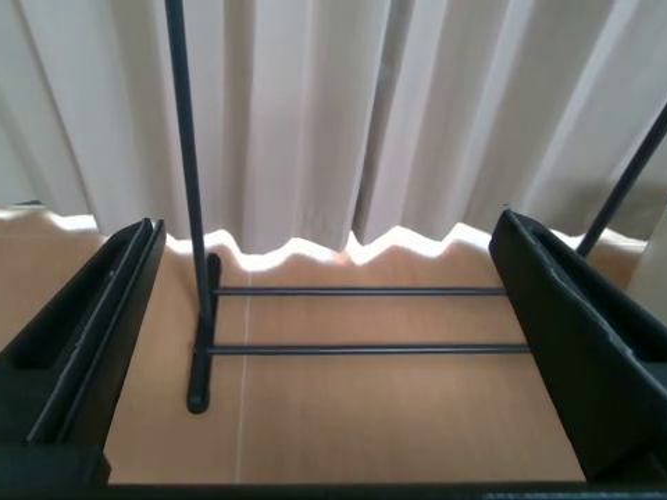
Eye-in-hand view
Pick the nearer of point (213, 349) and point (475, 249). Point (213, 349) is in front.
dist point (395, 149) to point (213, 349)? Best guess: 590 millimetres.
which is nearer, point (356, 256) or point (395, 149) Point (395, 149), it seems.
